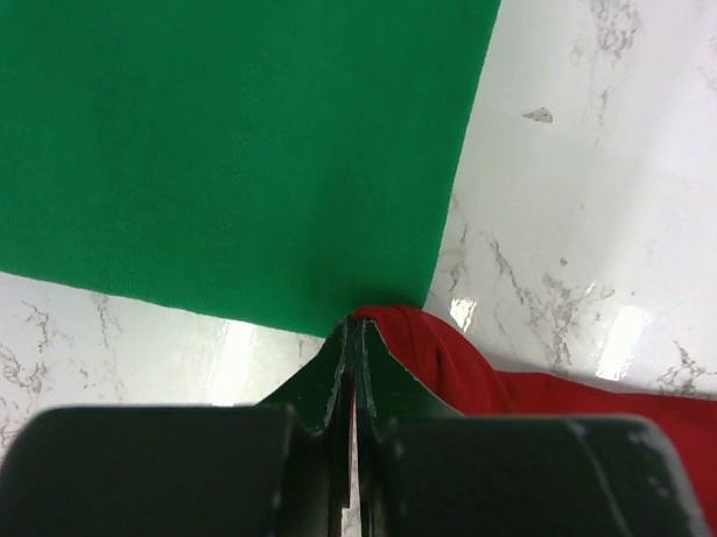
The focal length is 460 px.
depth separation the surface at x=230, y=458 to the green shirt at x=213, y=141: 10.9 cm
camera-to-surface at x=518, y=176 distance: 18.8 cm
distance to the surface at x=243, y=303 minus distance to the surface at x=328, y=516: 9.2 cm
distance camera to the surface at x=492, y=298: 19.9 cm
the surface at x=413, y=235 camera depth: 15.7 cm
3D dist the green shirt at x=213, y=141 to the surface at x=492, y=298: 12.9 cm
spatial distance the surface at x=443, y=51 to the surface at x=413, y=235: 6.0 cm
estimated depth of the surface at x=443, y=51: 14.5 cm
